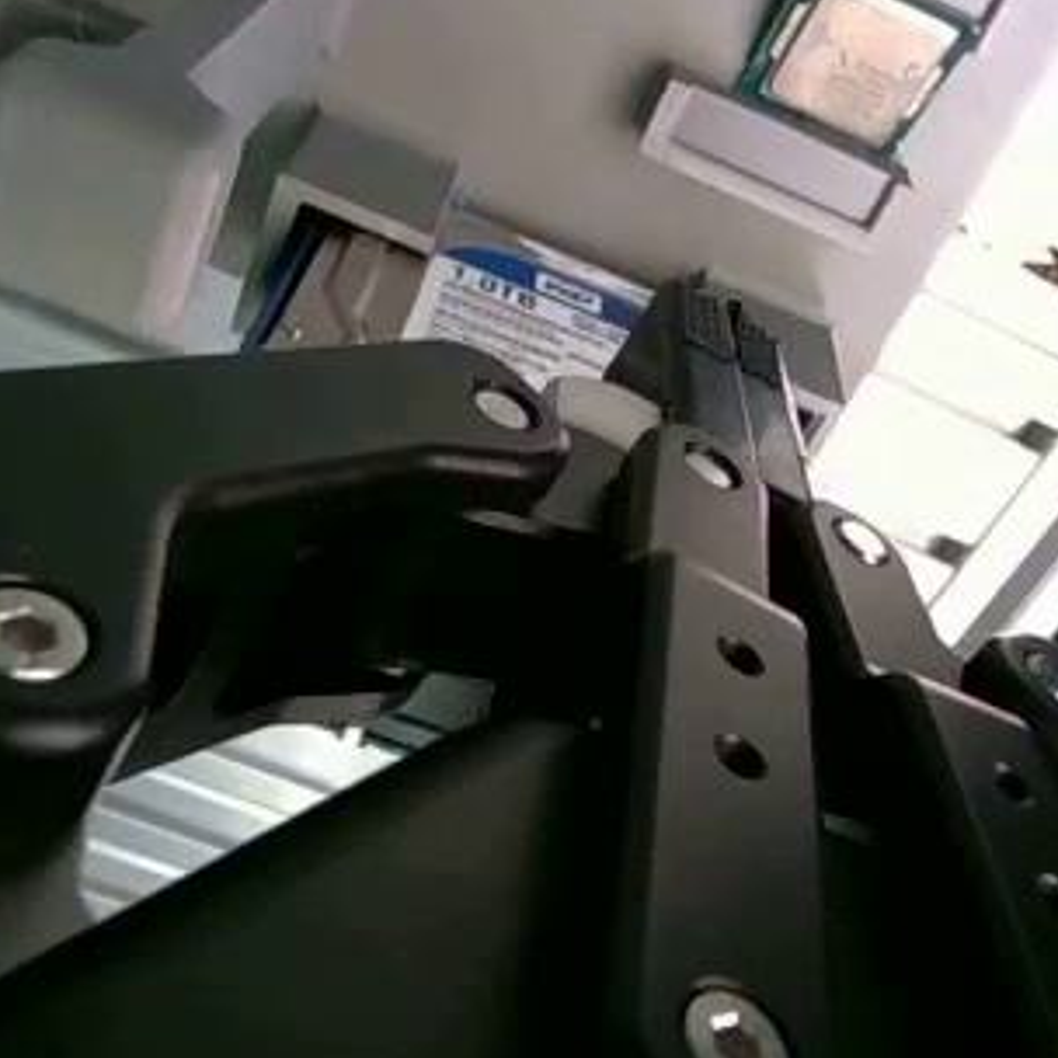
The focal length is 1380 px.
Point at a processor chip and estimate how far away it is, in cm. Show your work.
Position in the image: (857, 57)
Edge pixels: (782, 21), (933, 92)
Size in the image = sqrt((933 - 782)**2 + (92 - 21)**2) = 167 px
Physical size ~ 3.5 cm
Depth = focal length * physical size / size in the image = 1380 * 3.5 / 167 = 28.9 cm
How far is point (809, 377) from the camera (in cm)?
30.0
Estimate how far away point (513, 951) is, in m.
0.073
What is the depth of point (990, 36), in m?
0.278
